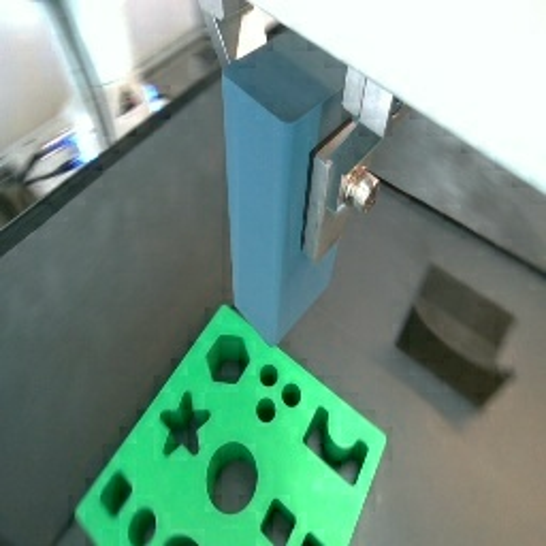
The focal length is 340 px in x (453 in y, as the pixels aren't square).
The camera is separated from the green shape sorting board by 35.6 centimetres.
